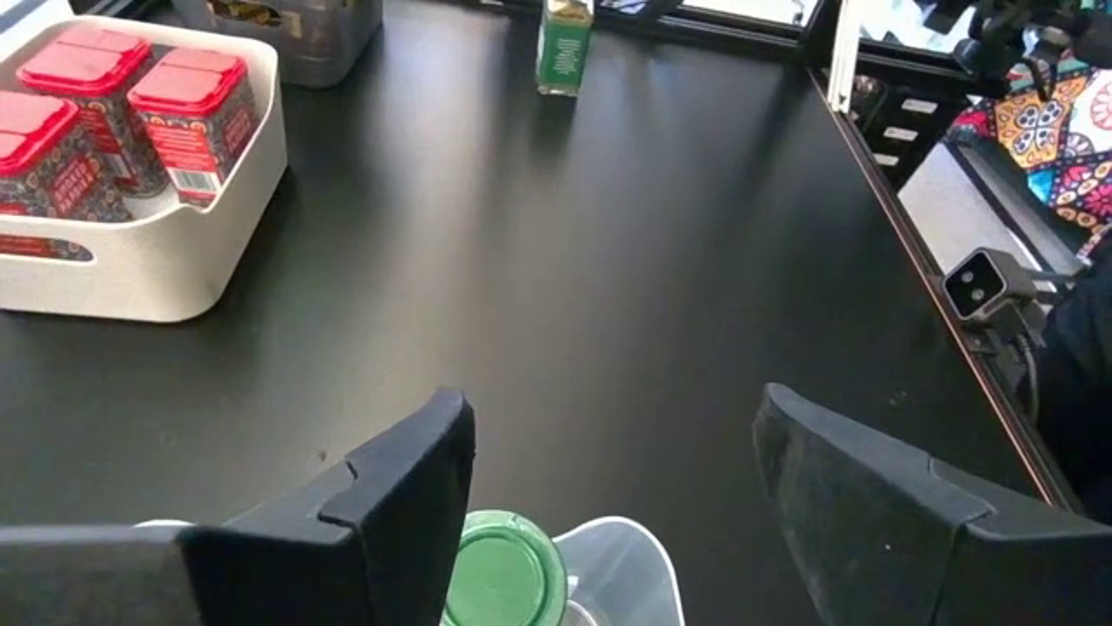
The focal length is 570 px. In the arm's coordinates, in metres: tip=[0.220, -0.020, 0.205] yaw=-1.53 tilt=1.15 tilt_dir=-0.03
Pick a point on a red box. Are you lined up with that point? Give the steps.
Red box: pixel (191, 98)
Going straight down, the gripper lands at: (553, 579)
Error right in the image: about -0.214 m
Error up in the image: about 0.257 m
Image right, in the arm's axes = (cos(yaw), sin(yaw)) = (cos(-1.53), sin(-1.53)) = (0.041, -0.999)
Image up, in the arm's axes = (-sin(yaw), cos(yaw)) = (0.999, 0.041)
Move = error right * image right + error up * image up = -0.214 * (0.041, -0.999) + 0.257 * (0.999, 0.041) = (0.248, 0.224) m
New position = tip + move = (0.220, -0.020) + (0.248, 0.224) = (0.468, 0.204) m
Length of the move = sqrt(0.248^2 + 0.224^2) = 0.334 m
Lined up (within 0.02 m)? 0.334 >= 0.02, so no
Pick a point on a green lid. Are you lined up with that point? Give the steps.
Green lid: pixel (508, 592)
Going straight down, the gripper lands at: (553, 579)
Error right in the image: about -0.013 m
Error up in the image: about -0.004 m
Image right, in the arm's axes = (cos(yaw), sin(yaw)) = (cos(-1.53), sin(-1.53)) = (0.041, -0.999)
Image up, in the arm's axes = (-sin(yaw), cos(yaw)) = (0.999, 0.041)
Move = error right * image right + error up * image up = -0.013 * (0.041, -0.999) + (-0.004) * (0.999, 0.041) = (-0.005, 0.013) m
New position = tip + move = (0.220, -0.020) + (-0.005, 0.013) = (0.215, -0.007) m
Length of the move = sqrt((-0.005)^2 + 0.013^2) = 0.014 m
Lined up (within 0.02 m)? 0.014 < 0.02, so yes
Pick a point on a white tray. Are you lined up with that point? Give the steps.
White tray: pixel (152, 279)
Going straight down, the gripper lands at: (553, 579)
Error right in the image: about -0.208 m
Error up in the image: about 0.162 m
Image right, in the arm's axes = (cos(yaw), sin(yaw)) = (cos(-1.53), sin(-1.53)) = (0.041, -0.999)
Image up, in the arm's axes = (-sin(yaw), cos(yaw)) = (0.999, 0.041)
Move = error right * image right + error up * image up = -0.208 * (0.041, -0.999) + 0.162 * (0.999, 0.041) = (0.153, 0.214) m
New position = tip + move = (0.220, -0.020) + (0.153, 0.214) = (0.373, 0.194) m
Length of the move = sqrt(0.153^2 + 0.214^2) = 0.263 m
Lined up (within 0.02 m)? 0.263 >= 0.02, so no
